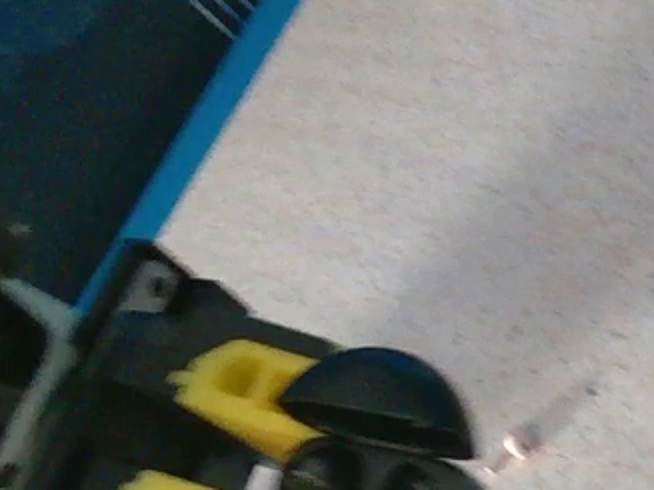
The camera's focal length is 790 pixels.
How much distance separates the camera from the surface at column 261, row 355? 189 mm.
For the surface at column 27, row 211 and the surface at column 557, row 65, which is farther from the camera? The surface at column 27, row 211.
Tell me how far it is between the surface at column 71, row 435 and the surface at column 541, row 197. 367 mm.
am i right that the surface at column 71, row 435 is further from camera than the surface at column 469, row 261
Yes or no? No.
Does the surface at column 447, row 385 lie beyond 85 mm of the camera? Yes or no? Yes.
